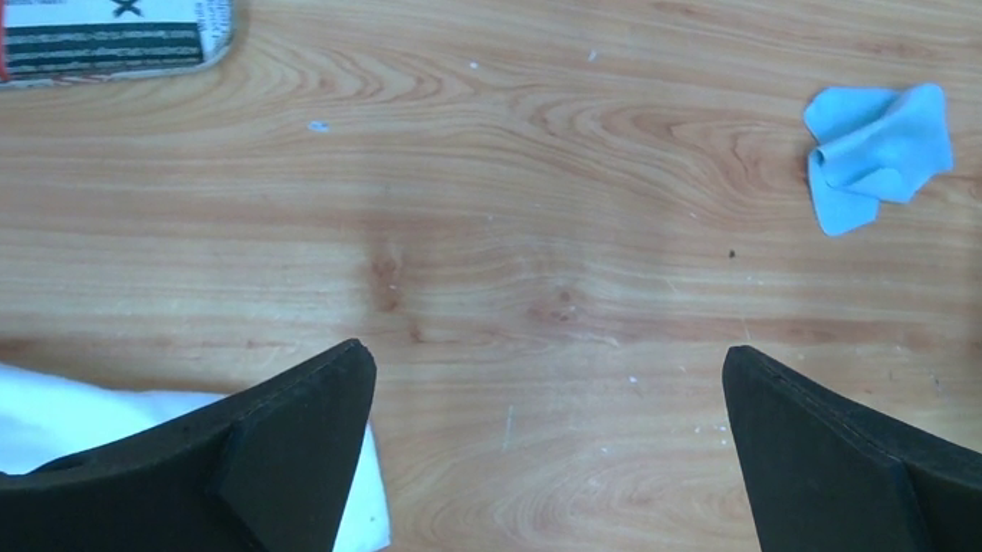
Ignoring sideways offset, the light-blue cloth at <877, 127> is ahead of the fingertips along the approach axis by 20.8 cm.
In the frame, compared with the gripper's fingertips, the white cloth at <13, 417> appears lower.
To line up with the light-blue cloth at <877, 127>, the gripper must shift right.
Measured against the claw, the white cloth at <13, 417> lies left.
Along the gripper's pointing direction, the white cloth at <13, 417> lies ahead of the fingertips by 2.4 cm.
